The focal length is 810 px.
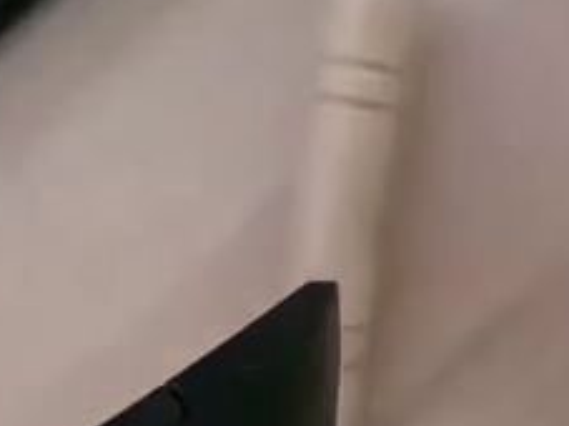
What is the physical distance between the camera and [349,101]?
16.3 centimetres

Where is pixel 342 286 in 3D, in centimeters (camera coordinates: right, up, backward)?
(1.2, -1.5, -16.4)

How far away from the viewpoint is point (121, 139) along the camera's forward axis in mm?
178

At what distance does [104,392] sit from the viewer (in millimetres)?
180

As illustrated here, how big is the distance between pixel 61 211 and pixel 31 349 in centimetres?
3.0

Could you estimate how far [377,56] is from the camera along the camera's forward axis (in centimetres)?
16.1

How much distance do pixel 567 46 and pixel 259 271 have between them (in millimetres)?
77

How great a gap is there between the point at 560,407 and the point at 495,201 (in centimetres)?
4.2

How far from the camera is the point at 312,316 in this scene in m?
0.093

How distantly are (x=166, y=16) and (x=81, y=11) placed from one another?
19mm

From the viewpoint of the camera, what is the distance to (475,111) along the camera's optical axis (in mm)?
157

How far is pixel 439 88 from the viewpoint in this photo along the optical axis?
0.522 ft

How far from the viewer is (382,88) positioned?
6.35 inches

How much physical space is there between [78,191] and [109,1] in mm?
41

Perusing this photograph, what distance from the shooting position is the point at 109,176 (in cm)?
17.9

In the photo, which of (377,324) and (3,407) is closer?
(377,324)

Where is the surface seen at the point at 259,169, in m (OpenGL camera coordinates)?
(-0.004, 0.009, -0.170)

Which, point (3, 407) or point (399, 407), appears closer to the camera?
point (399, 407)

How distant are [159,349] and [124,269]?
0.018 meters

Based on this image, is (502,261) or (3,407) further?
(3,407)

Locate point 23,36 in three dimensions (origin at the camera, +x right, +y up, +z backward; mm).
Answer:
(-55, 39, -184)
